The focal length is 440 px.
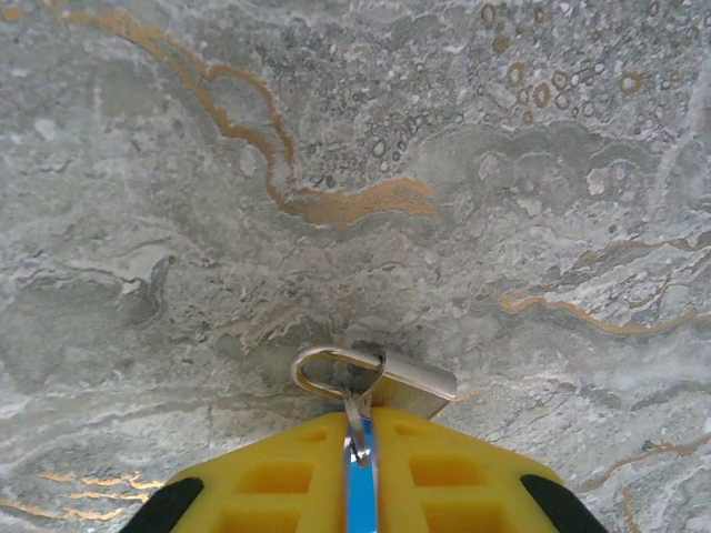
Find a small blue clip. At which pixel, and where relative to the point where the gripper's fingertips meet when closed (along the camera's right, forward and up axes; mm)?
(361, 489), offset (0, 6, -16)

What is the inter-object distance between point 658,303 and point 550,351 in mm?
31

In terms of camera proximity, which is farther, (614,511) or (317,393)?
(614,511)

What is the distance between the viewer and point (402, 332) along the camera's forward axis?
9.6cm

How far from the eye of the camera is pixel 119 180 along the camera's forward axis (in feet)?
0.249

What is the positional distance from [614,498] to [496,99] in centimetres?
11.9

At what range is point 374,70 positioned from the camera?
3.14 inches

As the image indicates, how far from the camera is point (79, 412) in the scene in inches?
3.38

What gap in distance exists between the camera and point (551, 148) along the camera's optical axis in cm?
9.2

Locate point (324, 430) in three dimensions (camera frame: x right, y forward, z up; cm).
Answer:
(-0.6, 8.1, -3.1)

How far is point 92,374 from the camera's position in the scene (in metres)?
0.084

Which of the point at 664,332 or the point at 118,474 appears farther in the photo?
the point at 664,332

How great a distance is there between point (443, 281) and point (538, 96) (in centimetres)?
4.3

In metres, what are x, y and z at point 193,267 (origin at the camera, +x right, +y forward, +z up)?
(-0.031, 0.083, 0.000)

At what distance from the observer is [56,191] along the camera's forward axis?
0.244 feet

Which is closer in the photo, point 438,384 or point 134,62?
point 134,62

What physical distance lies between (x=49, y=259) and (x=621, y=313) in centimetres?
12.6

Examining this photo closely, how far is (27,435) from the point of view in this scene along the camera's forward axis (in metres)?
0.085
